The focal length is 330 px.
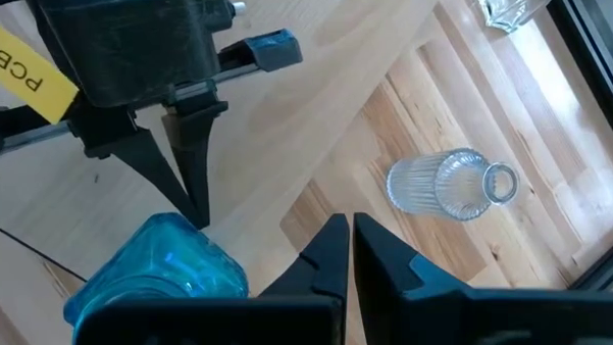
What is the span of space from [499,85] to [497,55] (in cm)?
3.5

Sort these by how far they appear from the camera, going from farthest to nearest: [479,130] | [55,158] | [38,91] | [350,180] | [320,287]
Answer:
[479,130]
[350,180]
[55,158]
[38,91]
[320,287]

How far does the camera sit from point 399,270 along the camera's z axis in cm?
6.6

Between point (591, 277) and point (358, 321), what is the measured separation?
29.4cm

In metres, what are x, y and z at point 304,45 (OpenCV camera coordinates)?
(-0.001, -0.108, 0.282)

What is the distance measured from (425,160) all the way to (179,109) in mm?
212

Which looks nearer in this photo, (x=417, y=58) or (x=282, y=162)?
(x=282, y=162)

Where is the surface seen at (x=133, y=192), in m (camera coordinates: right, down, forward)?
(-0.131, 0.015, 0.254)

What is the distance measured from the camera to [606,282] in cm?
37.5

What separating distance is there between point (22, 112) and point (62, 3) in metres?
0.076

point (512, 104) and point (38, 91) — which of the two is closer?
point (38, 91)

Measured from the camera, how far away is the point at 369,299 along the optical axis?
0.079m

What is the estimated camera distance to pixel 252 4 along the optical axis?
275 millimetres

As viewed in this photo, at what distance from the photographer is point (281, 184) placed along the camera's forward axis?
0.274 meters

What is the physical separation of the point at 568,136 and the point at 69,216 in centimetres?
51.9

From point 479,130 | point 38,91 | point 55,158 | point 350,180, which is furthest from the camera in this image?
point 479,130

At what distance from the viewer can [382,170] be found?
0.341m

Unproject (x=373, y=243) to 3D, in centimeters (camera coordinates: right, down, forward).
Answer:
(1.7, 1.7, 8.0)

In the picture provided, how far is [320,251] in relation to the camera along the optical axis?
0.076m

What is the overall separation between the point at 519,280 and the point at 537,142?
163mm

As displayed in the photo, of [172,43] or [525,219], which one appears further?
[525,219]

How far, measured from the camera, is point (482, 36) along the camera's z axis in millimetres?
369

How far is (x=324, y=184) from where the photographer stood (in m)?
0.329
